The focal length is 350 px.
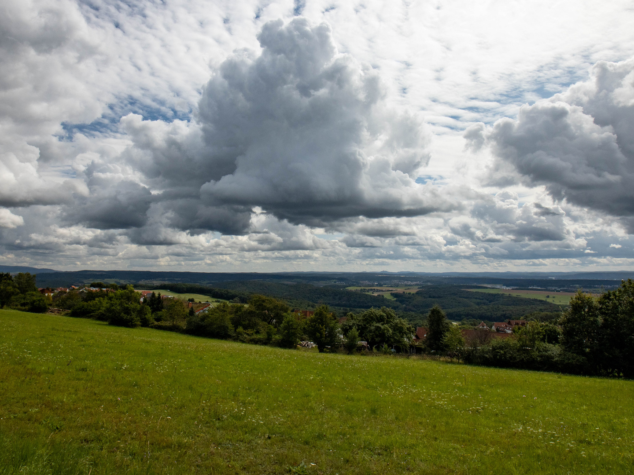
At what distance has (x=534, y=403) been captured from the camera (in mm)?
14568

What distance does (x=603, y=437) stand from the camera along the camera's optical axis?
10.7 meters

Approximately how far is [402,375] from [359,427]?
971cm

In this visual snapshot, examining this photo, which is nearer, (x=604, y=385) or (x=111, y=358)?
(x=111, y=358)

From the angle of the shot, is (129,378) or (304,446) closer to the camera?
(304,446)

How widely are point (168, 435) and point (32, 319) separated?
40.6 metres

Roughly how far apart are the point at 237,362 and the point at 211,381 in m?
5.20

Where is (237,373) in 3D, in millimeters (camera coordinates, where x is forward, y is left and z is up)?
(16238, 3858, -6506)

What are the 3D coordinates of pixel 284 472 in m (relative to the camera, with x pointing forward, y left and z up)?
(7.48, 0.73, -5.13)

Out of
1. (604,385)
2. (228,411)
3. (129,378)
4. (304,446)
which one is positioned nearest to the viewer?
(304,446)

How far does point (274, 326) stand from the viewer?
74.3 m

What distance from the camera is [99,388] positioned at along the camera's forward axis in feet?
37.8

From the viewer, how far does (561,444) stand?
9929 mm

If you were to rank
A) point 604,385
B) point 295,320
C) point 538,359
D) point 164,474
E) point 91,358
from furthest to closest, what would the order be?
1. point 295,320
2. point 538,359
3. point 604,385
4. point 91,358
5. point 164,474

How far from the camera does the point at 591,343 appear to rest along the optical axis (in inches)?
1287

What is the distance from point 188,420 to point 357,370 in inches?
468

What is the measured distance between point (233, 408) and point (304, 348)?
43145mm

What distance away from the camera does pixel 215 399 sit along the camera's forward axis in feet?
38.7

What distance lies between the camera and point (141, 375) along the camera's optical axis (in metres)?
13.7

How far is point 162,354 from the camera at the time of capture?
63.1ft

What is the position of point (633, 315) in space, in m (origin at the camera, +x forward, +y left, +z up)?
(31.94, -27.58, -6.90)

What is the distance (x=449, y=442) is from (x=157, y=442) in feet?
25.2

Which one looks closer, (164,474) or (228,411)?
(164,474)
